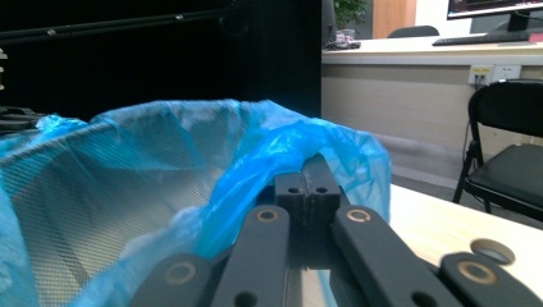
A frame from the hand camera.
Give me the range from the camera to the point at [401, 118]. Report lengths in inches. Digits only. 64.8
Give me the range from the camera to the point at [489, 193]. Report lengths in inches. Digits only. 35.3
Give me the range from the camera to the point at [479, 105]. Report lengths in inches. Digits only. 33.0
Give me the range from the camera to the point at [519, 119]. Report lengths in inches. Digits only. 30.5
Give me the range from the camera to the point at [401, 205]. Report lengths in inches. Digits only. 20.0
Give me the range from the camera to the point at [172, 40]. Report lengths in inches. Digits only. 56.0
